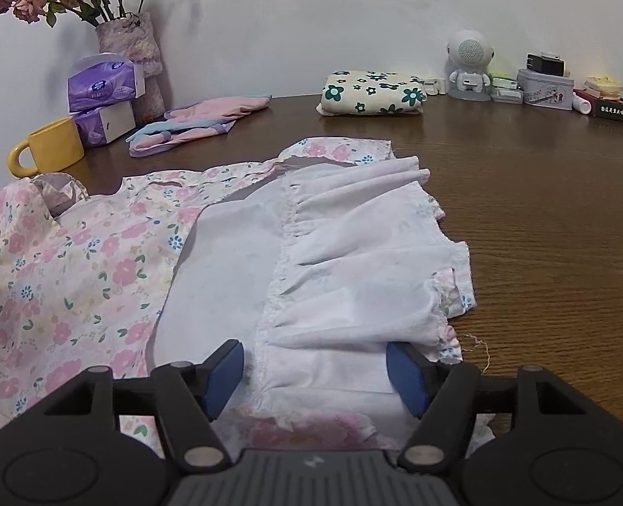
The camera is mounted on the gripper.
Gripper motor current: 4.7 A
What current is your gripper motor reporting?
4.7 A
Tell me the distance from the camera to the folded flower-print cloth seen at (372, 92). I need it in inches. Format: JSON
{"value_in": 19.5}
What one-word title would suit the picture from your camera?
Fabric
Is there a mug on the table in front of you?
Yes, there is.
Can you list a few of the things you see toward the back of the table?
Vase, purple packs, folded cloths, astronaut-like figure
